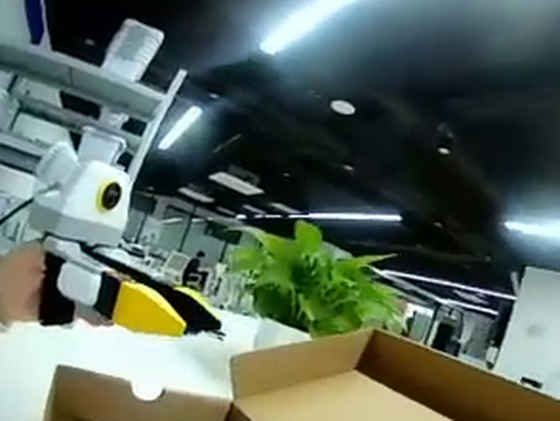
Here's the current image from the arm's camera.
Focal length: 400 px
1. What's the depth of the surface at (54, 149) in this frame (m)?
Estimated at 0.29 m.
2. Identify the one closer to the camera: the surface at (530, 56) or the surface at (399, 197).
The surface at (530, 56) is the nearer one.
3. Which is nearer in depth, the surface at (500, 39) or the surface at (248, 202)?
Looks like the surface at (500, 39).
4. The surface at (500, 39) from the surface at (381, 16), distance (m)?
roughly 0.72 m
5. Is the surface at (381, 16) out past 1 m from the camera? True or false?
true
6. What's the distance from my viewpoint to the surface at (416, 37) (m)?
I'd say 2.29 m.
